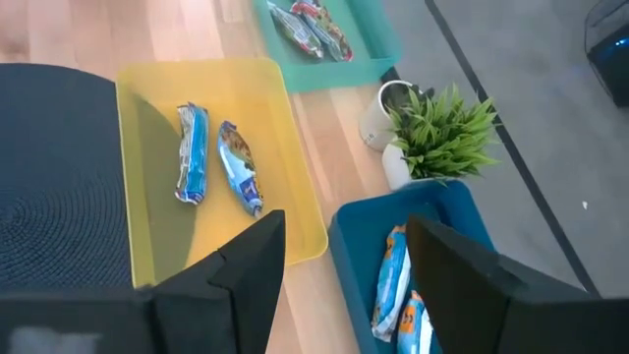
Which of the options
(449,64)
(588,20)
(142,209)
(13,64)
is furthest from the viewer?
(588,20)

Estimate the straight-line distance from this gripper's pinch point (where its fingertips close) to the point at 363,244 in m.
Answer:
0.309

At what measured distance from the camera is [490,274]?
0.064 m

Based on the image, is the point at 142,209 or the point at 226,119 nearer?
the point at 142,209

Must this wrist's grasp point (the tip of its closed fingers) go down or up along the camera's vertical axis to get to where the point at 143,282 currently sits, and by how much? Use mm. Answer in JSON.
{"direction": "down", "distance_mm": 82}

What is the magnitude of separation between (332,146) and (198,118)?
184 millimetres

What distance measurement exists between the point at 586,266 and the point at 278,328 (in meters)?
1.841

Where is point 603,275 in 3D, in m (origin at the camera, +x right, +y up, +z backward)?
(1.425, -0.493, -1.551)

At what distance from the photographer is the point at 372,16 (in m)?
0.509

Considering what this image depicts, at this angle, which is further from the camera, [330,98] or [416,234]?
[330,98]

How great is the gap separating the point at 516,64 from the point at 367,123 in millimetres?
2021

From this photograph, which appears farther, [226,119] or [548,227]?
[548,227]

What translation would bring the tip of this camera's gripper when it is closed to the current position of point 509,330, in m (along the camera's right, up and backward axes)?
(0.025, -0.010, 0.051)

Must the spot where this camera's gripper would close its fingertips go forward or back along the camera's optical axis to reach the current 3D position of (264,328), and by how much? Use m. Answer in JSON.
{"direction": "back", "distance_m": 0.029}

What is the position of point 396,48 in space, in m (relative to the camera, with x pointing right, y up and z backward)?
(0.119, 0.191, -0.470)

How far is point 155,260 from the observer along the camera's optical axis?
13.47 inches

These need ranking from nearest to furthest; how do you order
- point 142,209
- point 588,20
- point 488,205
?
1. point 142,209
2. point 488,205
3. point 588,20

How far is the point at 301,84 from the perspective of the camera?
1.499 feet

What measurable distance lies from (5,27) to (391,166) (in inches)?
20.87

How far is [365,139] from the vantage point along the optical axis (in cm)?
46.8

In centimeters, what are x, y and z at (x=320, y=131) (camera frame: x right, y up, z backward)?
(0.6, 6.6, -46.0)

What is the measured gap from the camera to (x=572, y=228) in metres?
1.611

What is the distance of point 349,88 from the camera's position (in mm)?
503

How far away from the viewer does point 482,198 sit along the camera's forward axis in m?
1.532

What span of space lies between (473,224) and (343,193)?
17.0cm

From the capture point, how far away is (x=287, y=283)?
371 mm

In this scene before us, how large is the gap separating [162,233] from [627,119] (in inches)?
110.83
